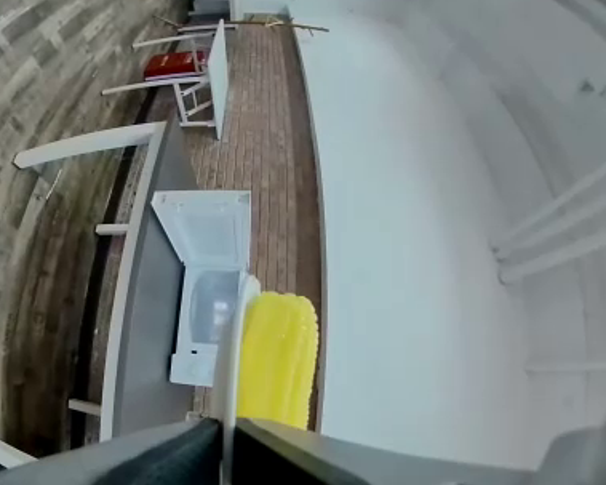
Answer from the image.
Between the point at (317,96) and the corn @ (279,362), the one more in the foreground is the corn @ (279,362).
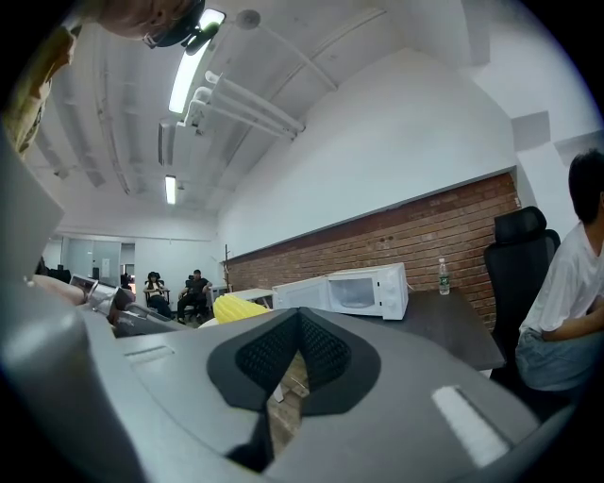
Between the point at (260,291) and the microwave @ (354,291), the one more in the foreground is the microwave @ (354,291).
